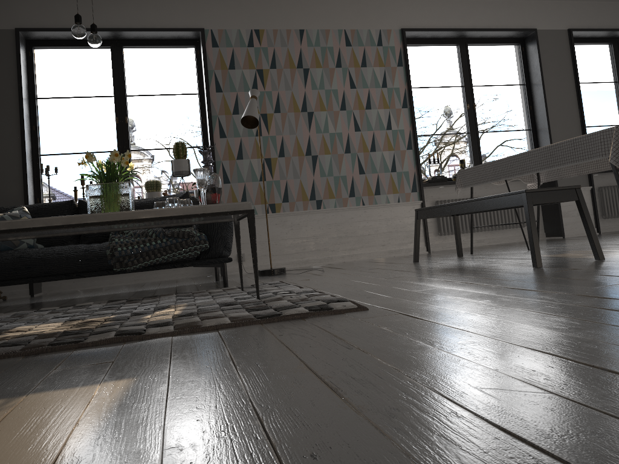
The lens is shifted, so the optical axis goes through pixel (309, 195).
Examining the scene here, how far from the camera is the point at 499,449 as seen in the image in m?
0.70

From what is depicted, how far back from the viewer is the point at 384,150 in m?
6.06

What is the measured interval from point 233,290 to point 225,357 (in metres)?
1.97

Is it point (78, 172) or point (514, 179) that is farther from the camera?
point (78, 172)

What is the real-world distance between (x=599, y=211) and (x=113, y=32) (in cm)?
629

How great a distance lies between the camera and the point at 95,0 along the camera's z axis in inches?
216

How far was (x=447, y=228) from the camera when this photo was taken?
6.39m

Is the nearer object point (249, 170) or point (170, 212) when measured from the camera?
point (170, 212)

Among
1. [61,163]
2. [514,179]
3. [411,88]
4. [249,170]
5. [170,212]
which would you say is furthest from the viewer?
[61,163]

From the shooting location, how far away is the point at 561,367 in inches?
40.7

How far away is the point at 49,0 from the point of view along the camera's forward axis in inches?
212

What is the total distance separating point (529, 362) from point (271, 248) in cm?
464

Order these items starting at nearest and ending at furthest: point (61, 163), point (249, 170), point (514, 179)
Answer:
point (514, 179) → point (249, 170) → point (61, 163)

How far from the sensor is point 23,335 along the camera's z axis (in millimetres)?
2119

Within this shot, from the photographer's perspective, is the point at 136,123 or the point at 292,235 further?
the point at 136,123

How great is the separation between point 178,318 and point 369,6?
500 cm

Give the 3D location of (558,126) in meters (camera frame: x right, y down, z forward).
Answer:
(3.09, -0.86, 6.65)

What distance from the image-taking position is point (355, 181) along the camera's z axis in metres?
5.95

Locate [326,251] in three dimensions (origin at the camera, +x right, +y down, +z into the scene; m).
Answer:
(0.19, 0.60, 5.78)

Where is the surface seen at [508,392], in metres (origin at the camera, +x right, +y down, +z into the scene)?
(0.34, 0.34, 0.91)

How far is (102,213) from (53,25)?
3718mm

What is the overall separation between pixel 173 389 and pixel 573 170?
4412 millimetres

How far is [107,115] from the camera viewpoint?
3513cm
